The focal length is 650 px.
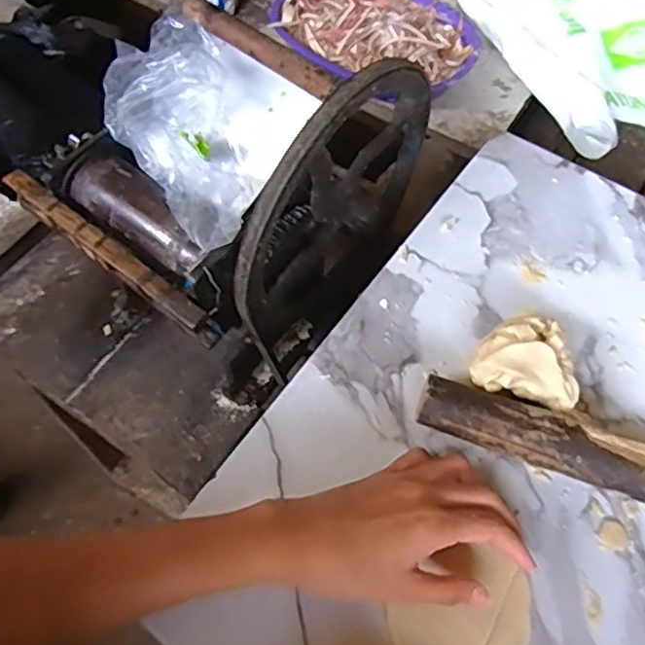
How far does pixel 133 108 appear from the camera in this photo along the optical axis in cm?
53.0

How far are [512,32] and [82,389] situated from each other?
740 millimetres

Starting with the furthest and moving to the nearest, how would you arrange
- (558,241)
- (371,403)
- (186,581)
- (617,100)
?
(617,100)
(558,241)
(371,403)
(186,581)

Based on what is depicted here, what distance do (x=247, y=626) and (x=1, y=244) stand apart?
2.070ft

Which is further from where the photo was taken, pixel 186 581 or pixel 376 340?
pixel 376 340

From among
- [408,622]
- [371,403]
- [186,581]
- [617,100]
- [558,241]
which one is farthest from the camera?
[617,100]

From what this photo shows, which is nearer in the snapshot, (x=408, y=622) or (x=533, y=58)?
(x=408, y=622)

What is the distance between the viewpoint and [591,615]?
0.41 meters

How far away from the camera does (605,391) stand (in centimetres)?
48.0

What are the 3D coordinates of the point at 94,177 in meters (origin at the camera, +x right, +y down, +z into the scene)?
(-0.196, -0.126, 0.552)

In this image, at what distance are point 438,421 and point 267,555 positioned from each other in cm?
14.1

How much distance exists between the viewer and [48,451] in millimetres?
1378

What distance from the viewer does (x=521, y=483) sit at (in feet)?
1.47

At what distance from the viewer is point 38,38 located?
0.70 metres

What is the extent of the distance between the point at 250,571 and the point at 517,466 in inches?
7.55

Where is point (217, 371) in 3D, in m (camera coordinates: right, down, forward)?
(-0.113, 0.050, 0.721)

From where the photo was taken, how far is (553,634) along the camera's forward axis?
0.41m

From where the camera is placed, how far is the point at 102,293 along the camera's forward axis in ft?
2.50

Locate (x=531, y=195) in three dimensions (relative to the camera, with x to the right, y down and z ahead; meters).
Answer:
(0.188, -0.115, 0.567)

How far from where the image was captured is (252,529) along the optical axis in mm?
377

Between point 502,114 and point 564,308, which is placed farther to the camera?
point 502,114

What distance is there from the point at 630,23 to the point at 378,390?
71.3 cm

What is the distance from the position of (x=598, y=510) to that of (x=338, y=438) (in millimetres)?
175
